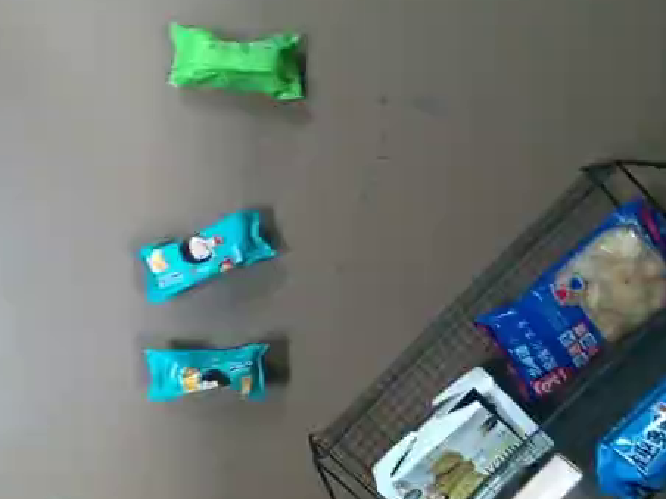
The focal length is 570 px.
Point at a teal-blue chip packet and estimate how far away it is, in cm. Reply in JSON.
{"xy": [180, 373], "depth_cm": 55.5}
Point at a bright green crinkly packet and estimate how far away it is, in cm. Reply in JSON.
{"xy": [248, 65], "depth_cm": 51.9}
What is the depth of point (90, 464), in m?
0.610
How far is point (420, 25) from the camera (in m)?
0.550
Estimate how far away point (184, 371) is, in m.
0.554
